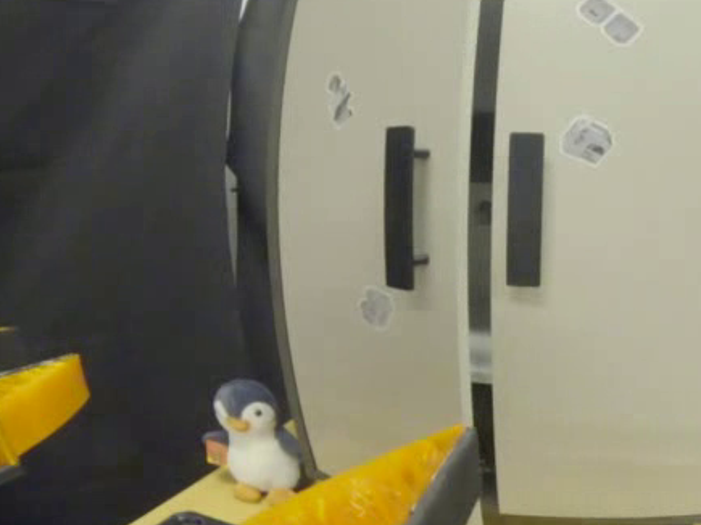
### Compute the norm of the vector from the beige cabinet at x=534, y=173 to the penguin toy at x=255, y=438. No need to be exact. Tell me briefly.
Roughly 531 millimeters.

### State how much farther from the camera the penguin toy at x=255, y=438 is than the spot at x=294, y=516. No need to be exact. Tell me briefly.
About 556 millimeters further away.

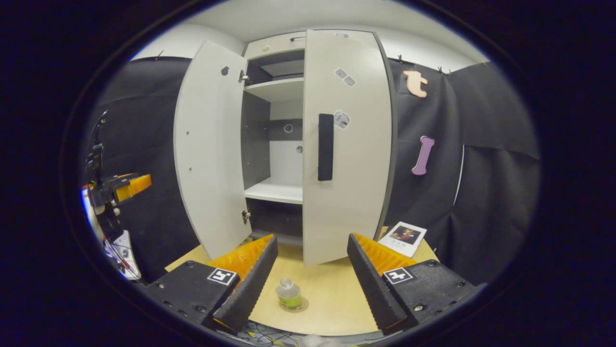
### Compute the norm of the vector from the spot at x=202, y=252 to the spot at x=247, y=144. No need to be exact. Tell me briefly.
Roughly 670 millimeters.

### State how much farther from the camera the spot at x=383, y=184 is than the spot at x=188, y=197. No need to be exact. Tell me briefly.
About 128 millimeters further away.

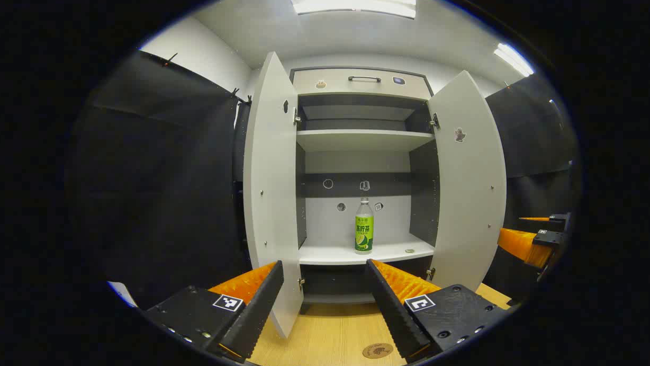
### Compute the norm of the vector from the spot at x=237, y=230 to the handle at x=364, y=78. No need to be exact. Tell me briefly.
Roughly 1102 millimeters.

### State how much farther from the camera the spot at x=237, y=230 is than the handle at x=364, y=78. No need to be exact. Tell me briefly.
About 455 millimeters further away.

